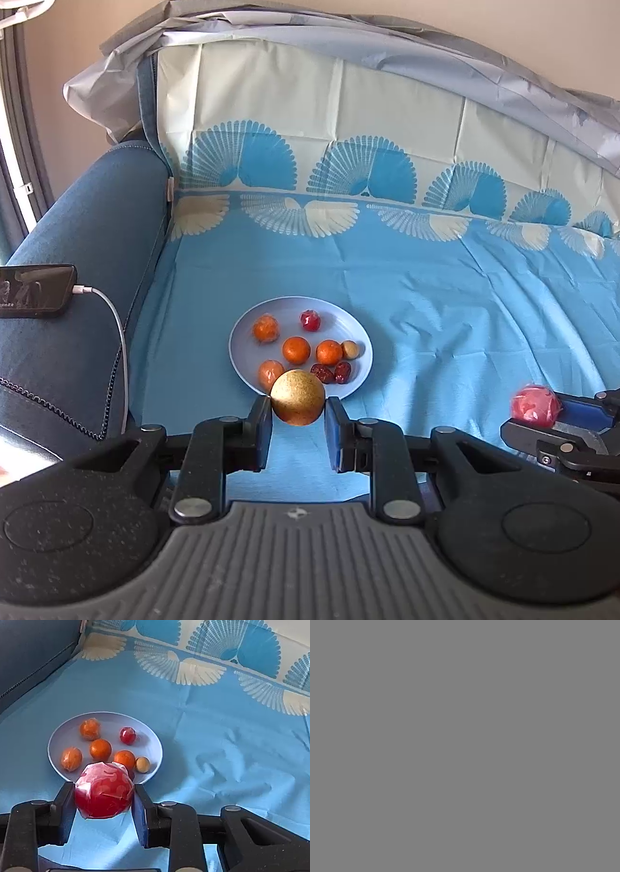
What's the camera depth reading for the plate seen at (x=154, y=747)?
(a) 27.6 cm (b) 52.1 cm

(b) 52.1 cm

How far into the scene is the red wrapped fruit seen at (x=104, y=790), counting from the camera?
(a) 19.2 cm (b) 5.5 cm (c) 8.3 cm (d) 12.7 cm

(d) 12.7 cm

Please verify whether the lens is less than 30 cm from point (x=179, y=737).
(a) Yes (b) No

(b) No

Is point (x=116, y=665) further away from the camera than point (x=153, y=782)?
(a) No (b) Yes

(b) Yes

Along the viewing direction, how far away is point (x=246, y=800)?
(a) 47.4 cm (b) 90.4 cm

(a) 47.4 cm

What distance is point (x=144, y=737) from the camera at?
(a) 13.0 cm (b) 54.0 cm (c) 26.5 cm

(b) 54.0 cm

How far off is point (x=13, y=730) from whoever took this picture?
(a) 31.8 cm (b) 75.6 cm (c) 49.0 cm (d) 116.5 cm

(c) 49.0 cm

